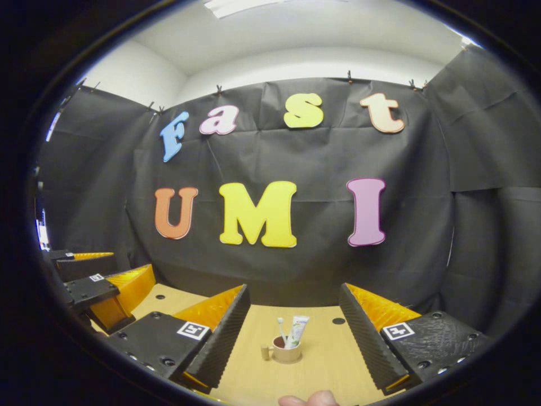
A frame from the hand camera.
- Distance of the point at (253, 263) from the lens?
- Maybe 0.728 m.
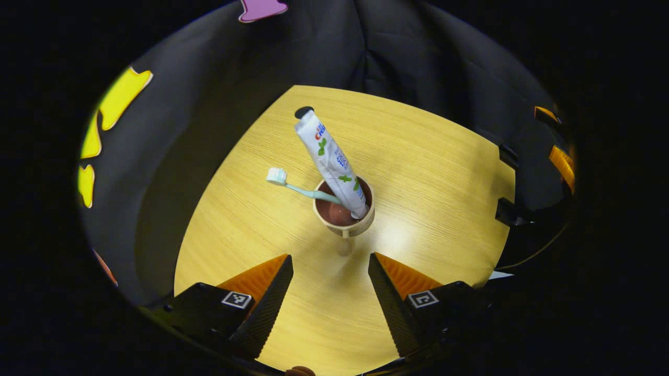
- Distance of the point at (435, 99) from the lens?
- Maybe 0.485 m.
